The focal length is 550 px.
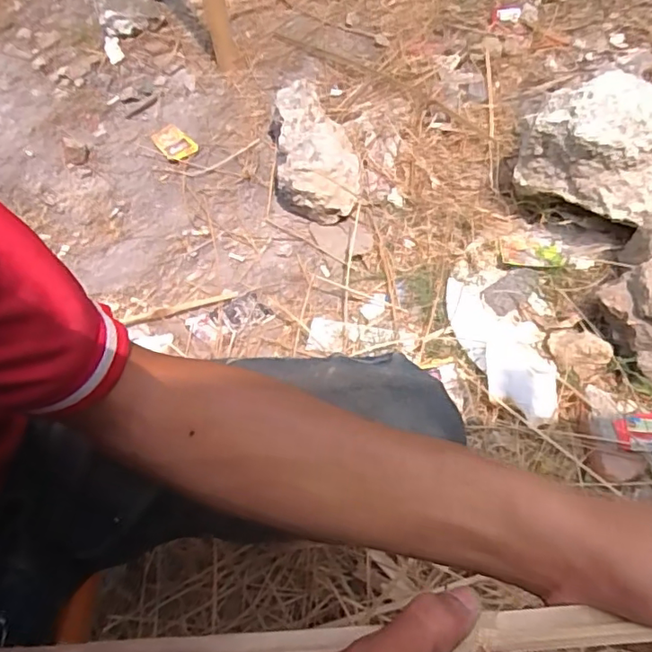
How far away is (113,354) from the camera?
12.40 inches

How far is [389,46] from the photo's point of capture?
4.184 ft

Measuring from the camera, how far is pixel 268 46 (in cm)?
129.4

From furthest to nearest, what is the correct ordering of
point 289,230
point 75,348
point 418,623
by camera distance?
point 289,230 > point 75,348 > point 418,623

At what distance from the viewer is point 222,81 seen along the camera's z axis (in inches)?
48.13

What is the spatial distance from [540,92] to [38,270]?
1164 mm

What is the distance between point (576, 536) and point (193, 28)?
1411 mm

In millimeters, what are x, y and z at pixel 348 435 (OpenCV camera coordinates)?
(12, 58, 292)

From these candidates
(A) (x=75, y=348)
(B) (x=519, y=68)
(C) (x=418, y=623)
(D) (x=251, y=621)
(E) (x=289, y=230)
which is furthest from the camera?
(B) (x=519, y=68)

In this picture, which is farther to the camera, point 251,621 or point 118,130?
point 118,130

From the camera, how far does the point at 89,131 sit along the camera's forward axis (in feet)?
3.847

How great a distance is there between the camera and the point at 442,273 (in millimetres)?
996

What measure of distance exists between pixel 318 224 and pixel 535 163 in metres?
0.406

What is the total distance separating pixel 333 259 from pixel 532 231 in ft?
1.232

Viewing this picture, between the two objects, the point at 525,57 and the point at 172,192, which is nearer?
the point at 172,192

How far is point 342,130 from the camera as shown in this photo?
1111 mm

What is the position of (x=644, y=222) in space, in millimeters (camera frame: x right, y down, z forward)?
(513, -167, 885)

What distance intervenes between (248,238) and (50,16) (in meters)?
0.840

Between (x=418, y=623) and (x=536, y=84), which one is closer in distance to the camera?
(x=418, y=623)

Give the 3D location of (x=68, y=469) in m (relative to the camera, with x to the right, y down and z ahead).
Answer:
(-0.202, 0.112, 0.431)

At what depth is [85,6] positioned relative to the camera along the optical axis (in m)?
1.336

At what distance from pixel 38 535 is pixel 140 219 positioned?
74.1cm

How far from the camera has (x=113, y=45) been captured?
50.36 inches
